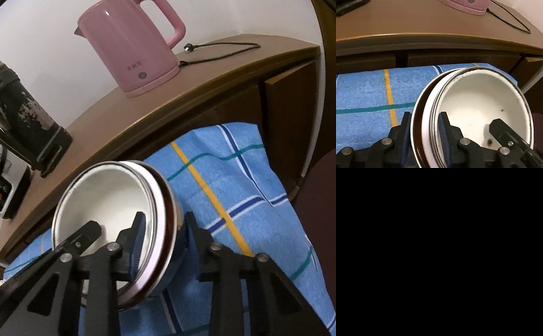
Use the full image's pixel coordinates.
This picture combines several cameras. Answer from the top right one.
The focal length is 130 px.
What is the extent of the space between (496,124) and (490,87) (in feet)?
0.131

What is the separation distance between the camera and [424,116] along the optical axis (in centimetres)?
8.6

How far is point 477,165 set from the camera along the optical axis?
0.059 m

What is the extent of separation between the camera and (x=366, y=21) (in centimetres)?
16.8

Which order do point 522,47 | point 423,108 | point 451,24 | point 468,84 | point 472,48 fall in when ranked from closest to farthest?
point 423,108 < point 468,84 < point 451,24 < point 472,48 < point 522,47

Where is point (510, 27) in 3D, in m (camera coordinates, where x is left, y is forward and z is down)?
(-0.217, 0.330, -0.164)

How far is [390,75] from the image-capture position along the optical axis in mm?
178

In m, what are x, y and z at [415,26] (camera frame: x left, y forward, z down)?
(0.035, 0.186, -0.088)

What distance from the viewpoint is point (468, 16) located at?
270 mm

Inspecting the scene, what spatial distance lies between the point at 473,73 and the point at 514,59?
0.291m

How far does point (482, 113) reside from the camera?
145 millimetres

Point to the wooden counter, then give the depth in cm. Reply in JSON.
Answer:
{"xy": [401, 19], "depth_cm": 19.2}

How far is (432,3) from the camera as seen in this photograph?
0.269m

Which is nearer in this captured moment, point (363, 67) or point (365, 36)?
point (365, 36)

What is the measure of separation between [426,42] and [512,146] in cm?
17.3

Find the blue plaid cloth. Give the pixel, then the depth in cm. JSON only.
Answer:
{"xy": [336, 105], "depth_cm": 12.6}

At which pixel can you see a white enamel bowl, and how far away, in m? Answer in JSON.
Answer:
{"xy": [483, 105], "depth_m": 0.145}

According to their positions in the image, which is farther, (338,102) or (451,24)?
(451,24)

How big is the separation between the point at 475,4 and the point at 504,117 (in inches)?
10.08

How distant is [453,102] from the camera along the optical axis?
13.1cm

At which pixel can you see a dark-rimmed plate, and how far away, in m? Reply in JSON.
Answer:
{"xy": [417, 127], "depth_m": 0.085}
